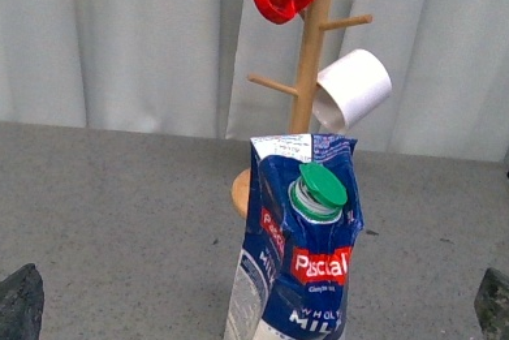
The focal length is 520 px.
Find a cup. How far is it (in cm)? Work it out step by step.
Pixel: (354, 84)
Edges: (315, 114), (382, 64)
Apparent size = √((382 − 315)² + (114 − 64)²) = 84 px
Actual size ≈ 8.5 cm
Depth = focal length × actual size ÷ apparent size = 520 × 8.5 ÷ 84 = 52.6 cm
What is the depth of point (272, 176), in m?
0.296
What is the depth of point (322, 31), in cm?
48.8
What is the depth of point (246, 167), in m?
0.670
